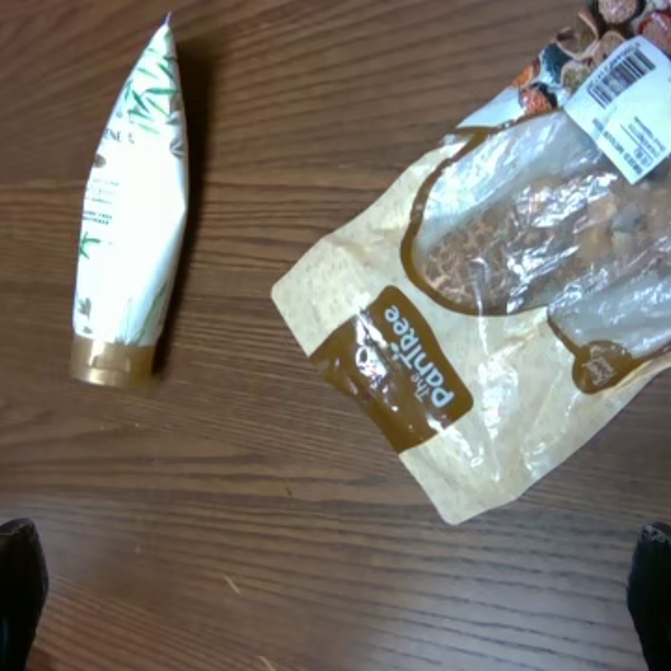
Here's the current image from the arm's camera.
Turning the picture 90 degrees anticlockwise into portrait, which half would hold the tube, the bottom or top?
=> bottom
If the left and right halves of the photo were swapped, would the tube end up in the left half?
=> no
